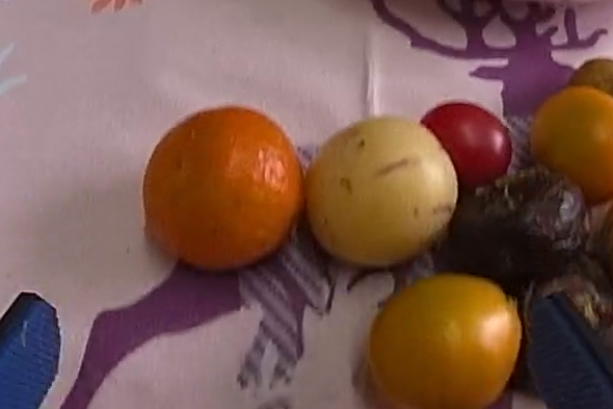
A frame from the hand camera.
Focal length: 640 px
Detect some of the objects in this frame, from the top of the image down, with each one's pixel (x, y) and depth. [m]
red cherry tomato: [479, 146]; 0.185 m
orange citrus fruit: [223, 187]; 0.161 m

